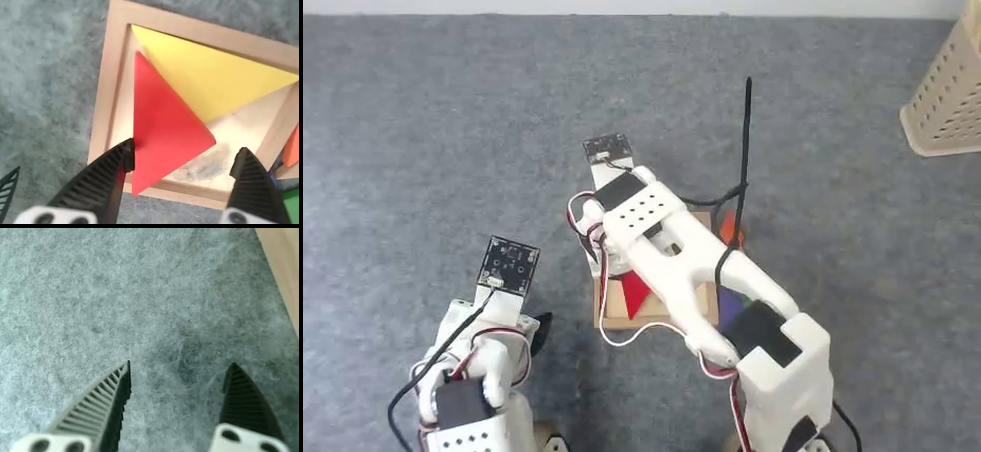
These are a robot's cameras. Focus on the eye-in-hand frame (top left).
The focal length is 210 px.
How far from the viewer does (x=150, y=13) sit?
4.11 inches

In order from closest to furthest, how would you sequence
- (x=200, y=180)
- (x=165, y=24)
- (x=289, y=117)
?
(x=165, y=24)
(x=289, y=117)
(x=200, y=180)

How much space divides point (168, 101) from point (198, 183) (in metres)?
0.082

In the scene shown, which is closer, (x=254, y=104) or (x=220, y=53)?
(x=220, y=53)

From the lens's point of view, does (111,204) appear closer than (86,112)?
Yes

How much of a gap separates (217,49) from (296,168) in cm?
10.1

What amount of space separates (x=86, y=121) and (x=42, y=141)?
0.123ft

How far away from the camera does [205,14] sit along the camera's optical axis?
113mm

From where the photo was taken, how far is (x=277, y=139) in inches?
5.24

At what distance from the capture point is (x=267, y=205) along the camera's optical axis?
0.078 meters

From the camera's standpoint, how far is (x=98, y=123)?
0.429 feet

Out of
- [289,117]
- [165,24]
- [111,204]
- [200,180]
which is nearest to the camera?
[111,204]

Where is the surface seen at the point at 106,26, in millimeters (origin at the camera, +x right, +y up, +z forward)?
(-21, 42, 108)

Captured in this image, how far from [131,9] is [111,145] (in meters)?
0.086

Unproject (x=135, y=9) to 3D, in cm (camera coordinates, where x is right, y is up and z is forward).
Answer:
(-0.6, 4.9, 10.4)

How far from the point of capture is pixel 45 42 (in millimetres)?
123

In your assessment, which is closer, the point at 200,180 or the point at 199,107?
the point at 199,107

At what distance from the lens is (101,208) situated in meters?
0.078

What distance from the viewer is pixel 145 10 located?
0.104 metres

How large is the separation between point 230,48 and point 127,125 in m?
0.075

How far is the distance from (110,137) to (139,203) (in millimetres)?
68

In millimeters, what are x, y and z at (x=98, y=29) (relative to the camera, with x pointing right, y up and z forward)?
(-27, 44, 118)

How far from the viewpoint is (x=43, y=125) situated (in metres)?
0.146
